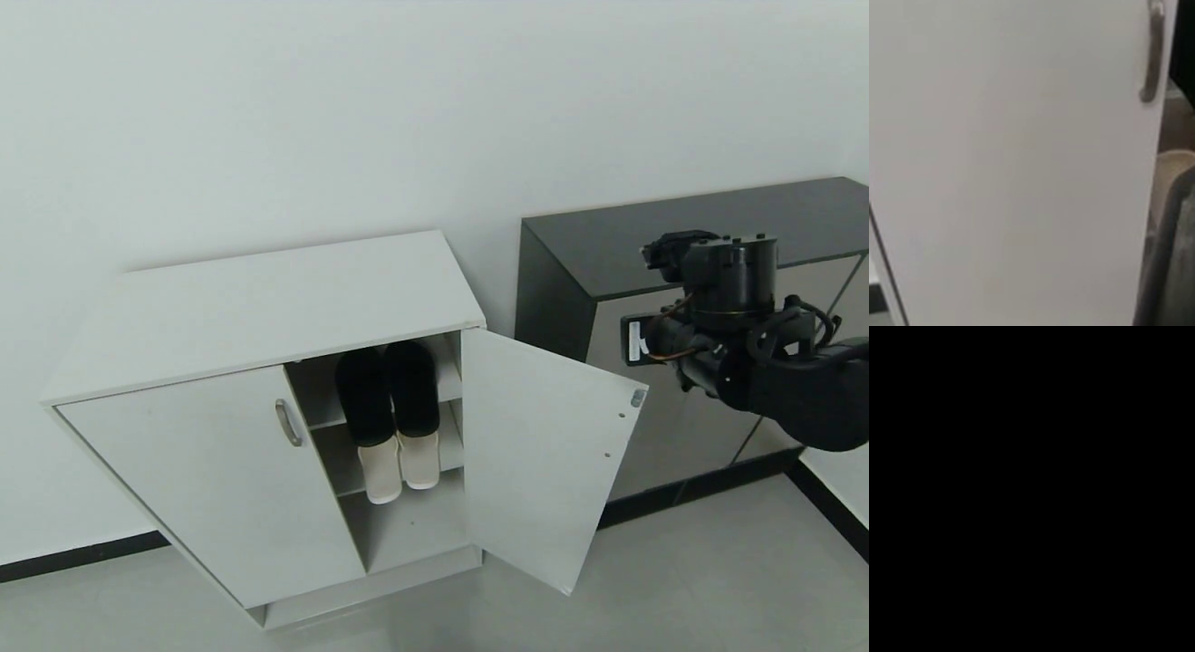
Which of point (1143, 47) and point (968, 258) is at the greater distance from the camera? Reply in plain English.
Of point (1143, 47) and point (968, 258), the more remote from the camera is point (968, 258).
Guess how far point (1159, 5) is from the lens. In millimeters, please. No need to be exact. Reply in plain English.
Measured from the camera, point (1159, 5) is 433 millimetres away.
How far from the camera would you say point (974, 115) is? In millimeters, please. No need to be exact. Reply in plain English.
Point (974, 115) appears at a camera distance of 483 millimetres.
